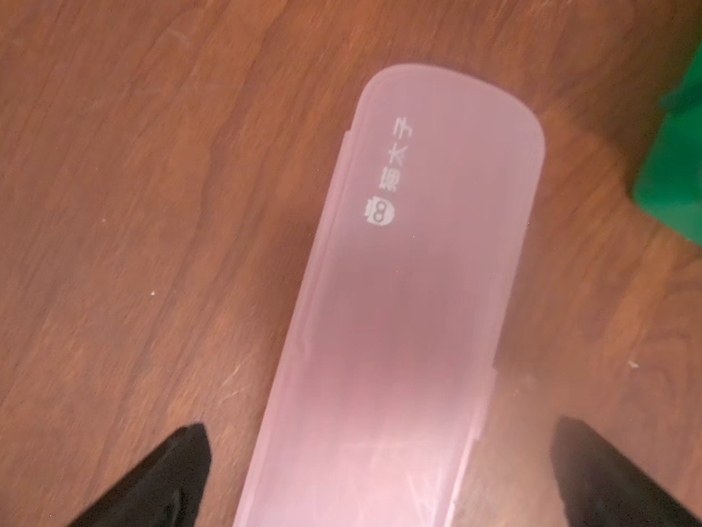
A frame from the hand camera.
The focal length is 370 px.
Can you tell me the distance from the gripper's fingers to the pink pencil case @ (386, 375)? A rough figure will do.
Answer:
About 0.04 m.
